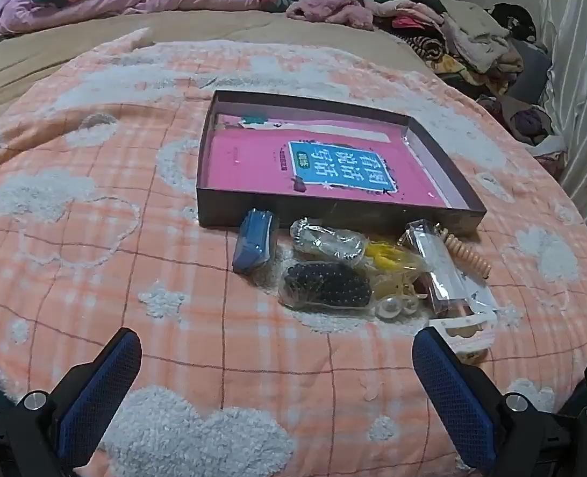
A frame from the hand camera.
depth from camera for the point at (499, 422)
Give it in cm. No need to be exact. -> about 6cm
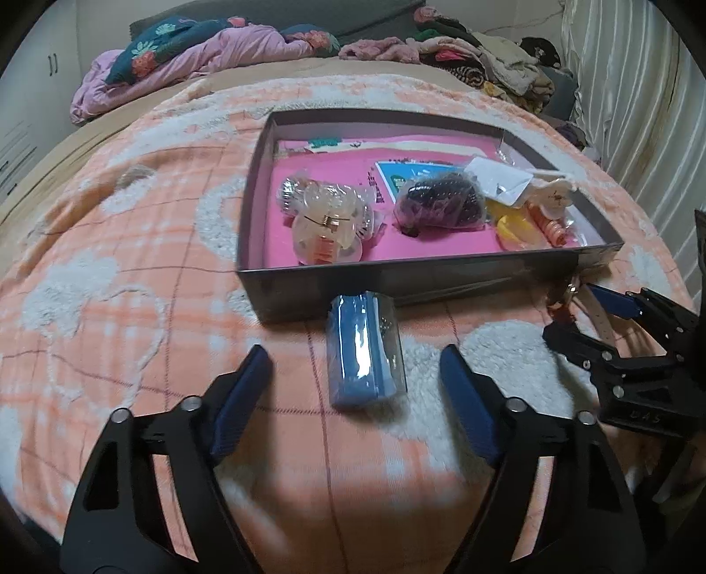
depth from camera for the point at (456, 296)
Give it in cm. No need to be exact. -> about 14cm
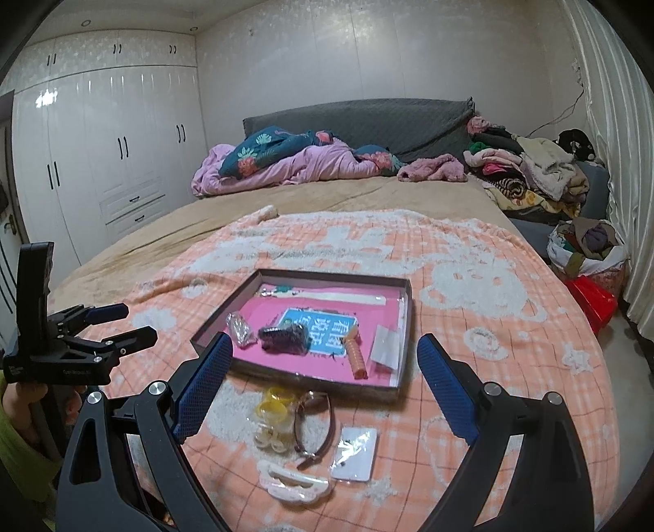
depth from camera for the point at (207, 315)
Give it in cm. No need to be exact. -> about 44cm
